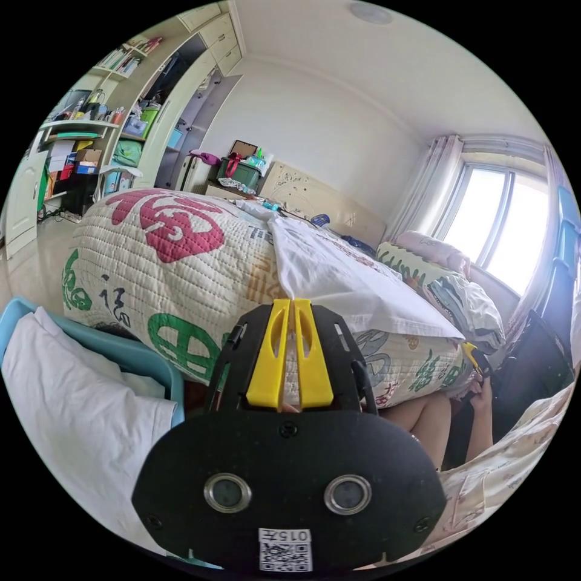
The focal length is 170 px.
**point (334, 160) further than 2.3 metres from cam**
yes

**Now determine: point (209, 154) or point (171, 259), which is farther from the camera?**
point (209, 154)

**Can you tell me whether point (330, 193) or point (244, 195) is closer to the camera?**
point (244, 195)

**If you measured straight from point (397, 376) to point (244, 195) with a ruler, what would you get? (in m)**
3.87

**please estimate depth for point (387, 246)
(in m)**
3.02

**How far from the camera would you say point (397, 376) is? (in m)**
0.57

